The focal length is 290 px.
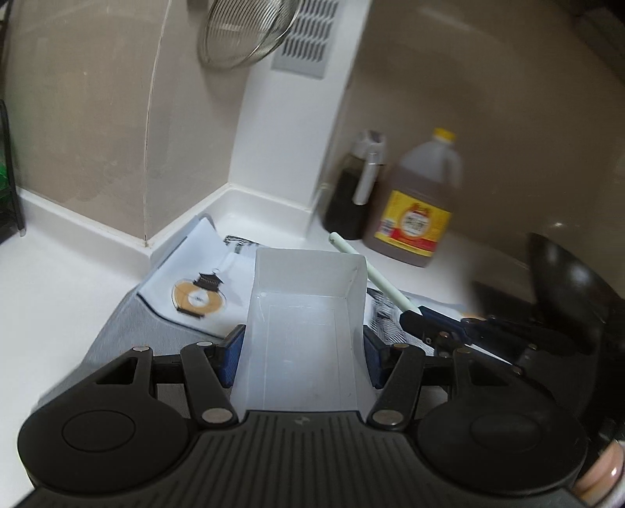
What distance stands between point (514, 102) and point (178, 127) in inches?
24.47

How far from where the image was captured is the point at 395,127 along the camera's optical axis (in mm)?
514

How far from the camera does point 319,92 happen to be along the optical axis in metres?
0.38

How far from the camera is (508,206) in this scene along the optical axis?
1.770 feet

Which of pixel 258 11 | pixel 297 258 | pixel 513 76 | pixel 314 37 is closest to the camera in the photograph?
pixel 297 258

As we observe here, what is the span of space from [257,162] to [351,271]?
13.79 inches

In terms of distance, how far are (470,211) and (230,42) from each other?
0.57m

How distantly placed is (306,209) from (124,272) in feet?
0.98

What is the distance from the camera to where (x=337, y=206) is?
1.730 ft

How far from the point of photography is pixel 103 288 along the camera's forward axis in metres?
0.29

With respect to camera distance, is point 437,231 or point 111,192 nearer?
point 111,192

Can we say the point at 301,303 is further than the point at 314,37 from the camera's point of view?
No

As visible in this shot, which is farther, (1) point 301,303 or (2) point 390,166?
(2) point 390,166

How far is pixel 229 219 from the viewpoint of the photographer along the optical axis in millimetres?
489

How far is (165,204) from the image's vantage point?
310 millimetres

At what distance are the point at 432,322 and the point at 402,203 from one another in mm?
308

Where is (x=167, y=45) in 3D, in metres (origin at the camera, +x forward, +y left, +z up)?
(0.189, 0.125, 0.196)

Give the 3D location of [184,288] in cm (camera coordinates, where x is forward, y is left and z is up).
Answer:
(32.1, 14.1, -3.3)

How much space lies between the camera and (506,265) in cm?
59.3

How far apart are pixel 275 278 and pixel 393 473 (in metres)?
0.14

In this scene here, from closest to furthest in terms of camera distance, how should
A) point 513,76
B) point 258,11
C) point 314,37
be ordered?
point 258,11, point 314,37, point 513,76

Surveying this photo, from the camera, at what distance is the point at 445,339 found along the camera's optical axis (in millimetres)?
198

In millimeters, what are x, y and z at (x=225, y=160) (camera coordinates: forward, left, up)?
(435, 128, 161)
